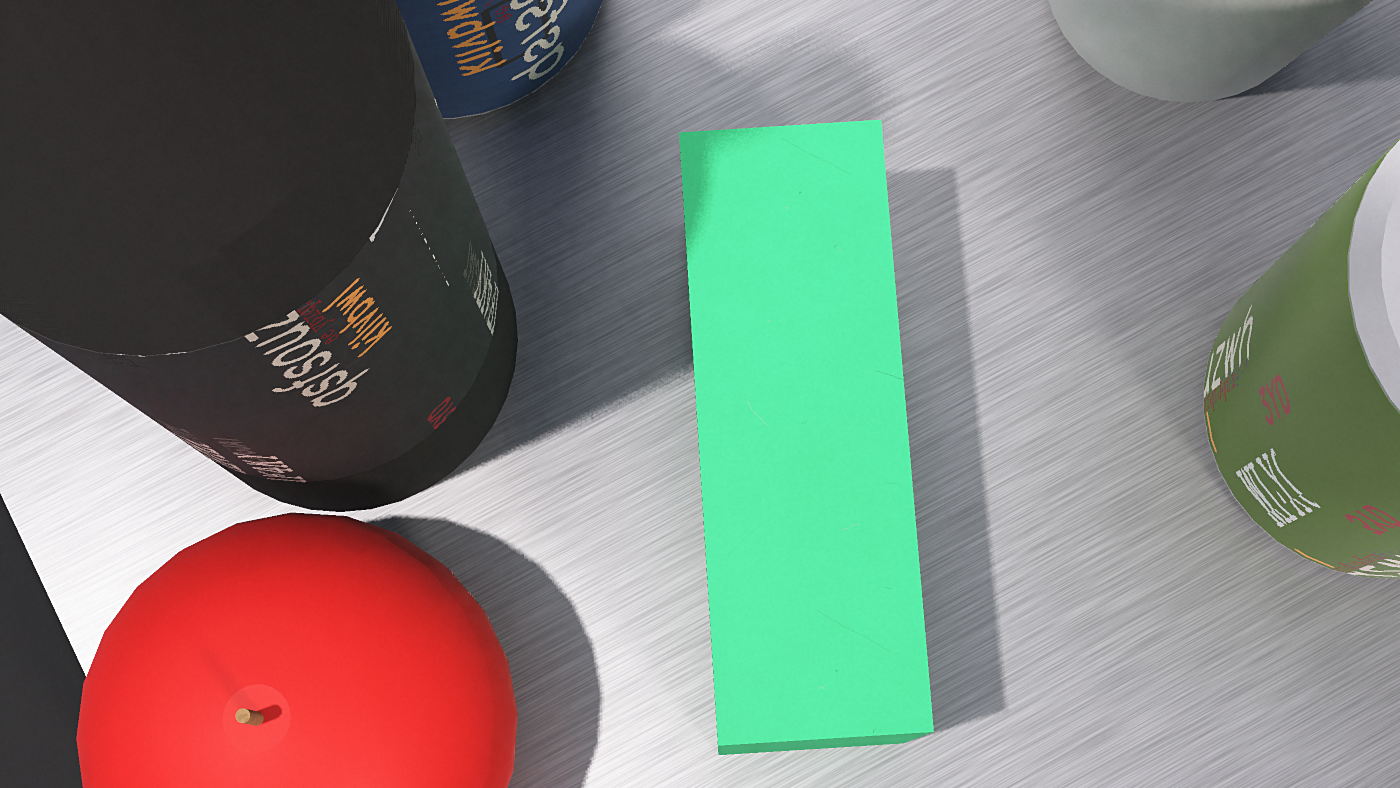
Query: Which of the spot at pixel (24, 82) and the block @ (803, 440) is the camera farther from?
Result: block @ (803, 440)
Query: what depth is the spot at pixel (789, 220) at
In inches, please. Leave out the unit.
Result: 15.0
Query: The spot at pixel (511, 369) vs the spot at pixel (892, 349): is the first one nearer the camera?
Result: No
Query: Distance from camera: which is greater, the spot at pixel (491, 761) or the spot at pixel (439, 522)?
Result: spot at pixel (439, 522)
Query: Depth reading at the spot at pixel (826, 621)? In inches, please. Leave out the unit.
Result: 14.3
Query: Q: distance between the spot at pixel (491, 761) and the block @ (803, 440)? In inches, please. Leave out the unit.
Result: 3.3
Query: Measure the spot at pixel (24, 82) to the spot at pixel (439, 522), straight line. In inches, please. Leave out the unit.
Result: 8.7
